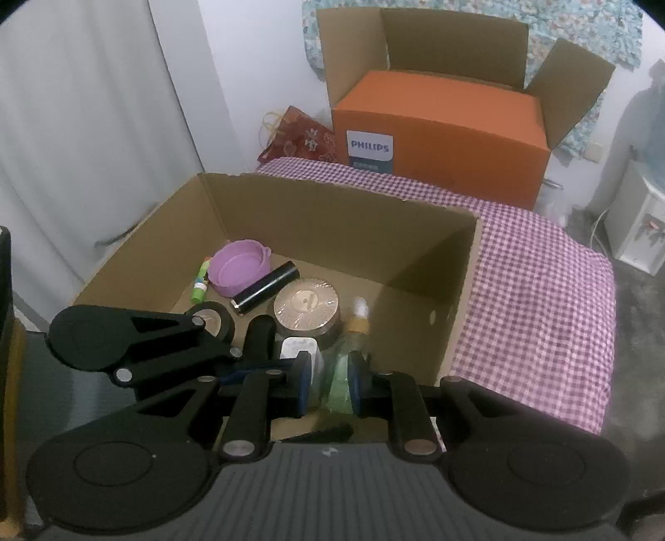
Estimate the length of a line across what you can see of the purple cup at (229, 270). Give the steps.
Physical size ≈ 7.4 cm
Edge pixels: (211, 283), (265, 247)
Size in the image = √((265 - 211)² + (283 - 247)²) = 65 px
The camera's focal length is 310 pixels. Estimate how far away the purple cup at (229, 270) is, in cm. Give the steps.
Distance = focal length · physical size / size in the image = 310 · 7.4 / 65 = 35.3 cm
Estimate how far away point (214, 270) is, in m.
0.343
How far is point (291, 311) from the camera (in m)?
0.264
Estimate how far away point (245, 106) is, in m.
0.942
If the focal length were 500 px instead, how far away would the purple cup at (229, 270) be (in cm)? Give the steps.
Distance = focal length · physical size / size in the image = 500 · 7.4 / 65 = 56.9 cm
